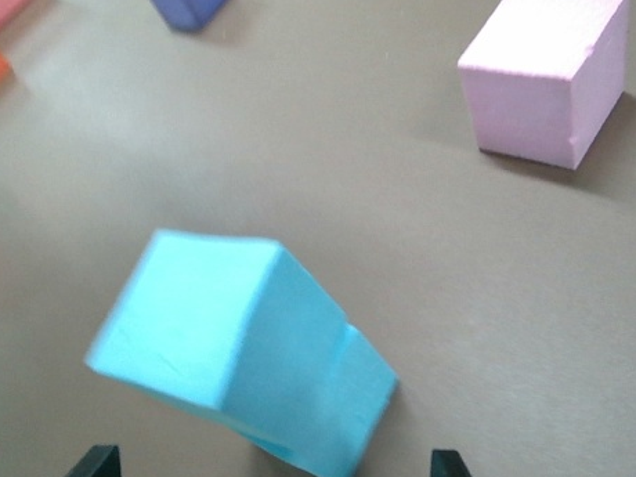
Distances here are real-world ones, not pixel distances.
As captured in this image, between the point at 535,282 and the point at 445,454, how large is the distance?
15.0cm

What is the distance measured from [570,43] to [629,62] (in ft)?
0.275

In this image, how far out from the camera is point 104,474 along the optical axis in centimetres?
13.5

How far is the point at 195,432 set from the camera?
29.8cm

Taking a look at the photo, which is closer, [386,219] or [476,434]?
[476,434]

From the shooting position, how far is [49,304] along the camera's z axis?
0.422 metres

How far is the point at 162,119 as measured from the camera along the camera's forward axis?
50.4cm

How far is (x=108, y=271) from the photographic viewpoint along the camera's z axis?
41.2 centimetres

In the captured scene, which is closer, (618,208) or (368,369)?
(368,369)

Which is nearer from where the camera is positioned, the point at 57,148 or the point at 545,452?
the point at 545,452

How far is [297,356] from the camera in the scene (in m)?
0.191

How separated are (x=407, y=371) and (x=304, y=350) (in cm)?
9.1

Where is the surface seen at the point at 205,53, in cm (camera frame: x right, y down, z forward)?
(-11.2, -18.4, 54.0)

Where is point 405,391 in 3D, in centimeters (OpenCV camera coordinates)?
(4.3, 7.6, 26.1)

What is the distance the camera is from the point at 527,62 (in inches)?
10.43

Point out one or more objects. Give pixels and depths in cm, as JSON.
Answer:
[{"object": "offset plainly", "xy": [209, 329], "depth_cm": 16.7}]

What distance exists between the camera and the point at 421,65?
0.393 metres

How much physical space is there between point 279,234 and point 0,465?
0.243 m
